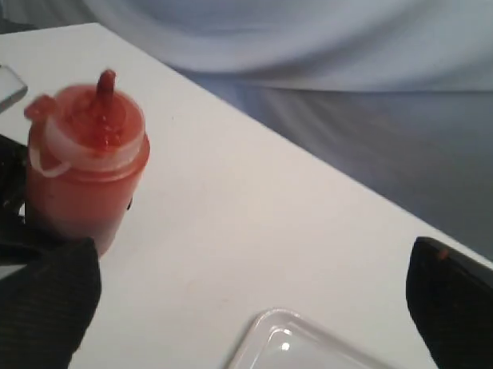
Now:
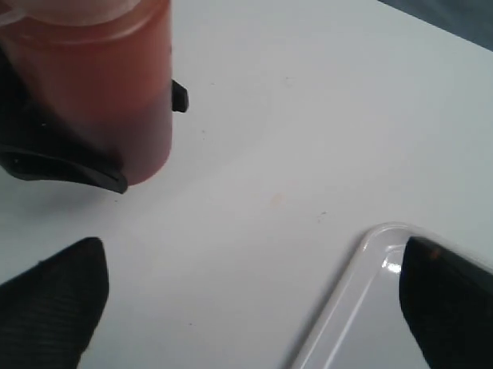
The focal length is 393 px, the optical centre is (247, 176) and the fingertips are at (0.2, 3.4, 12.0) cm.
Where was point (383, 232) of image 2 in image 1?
[270, 315]
